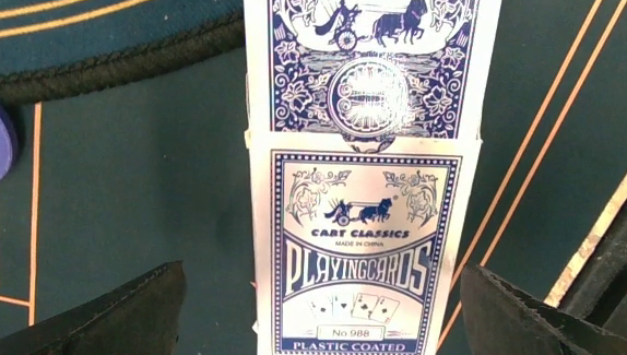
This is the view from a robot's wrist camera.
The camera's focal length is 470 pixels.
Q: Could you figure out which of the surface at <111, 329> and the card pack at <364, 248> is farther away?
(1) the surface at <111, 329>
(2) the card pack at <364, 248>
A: (2)
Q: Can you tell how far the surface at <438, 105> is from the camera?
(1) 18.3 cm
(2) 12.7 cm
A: (2)
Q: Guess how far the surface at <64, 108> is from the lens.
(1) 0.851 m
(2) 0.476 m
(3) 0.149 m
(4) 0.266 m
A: (3)
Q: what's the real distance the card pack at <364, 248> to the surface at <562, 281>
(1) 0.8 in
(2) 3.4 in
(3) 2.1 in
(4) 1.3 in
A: (2)
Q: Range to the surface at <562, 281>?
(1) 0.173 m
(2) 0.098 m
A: (1)
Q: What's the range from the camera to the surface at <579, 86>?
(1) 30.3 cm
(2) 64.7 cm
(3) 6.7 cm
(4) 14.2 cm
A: (4)
